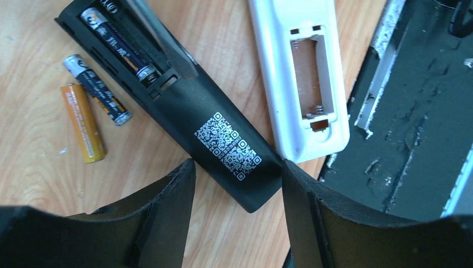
Depth-wise, along the approach, the orange battery at x=74, y=96 lies in front of the fingers by 0.017 m.
Depth-wise, along the approach, the dark battery at x=94, y=86 lies in front of the fingers by 0.021 m.
For alignment with the dark battery at x=94, y=86, the direction of travel is left.
The off-center distance of the orange battery at x=74, y=96 from the gripper centerline is 0.089 m left.
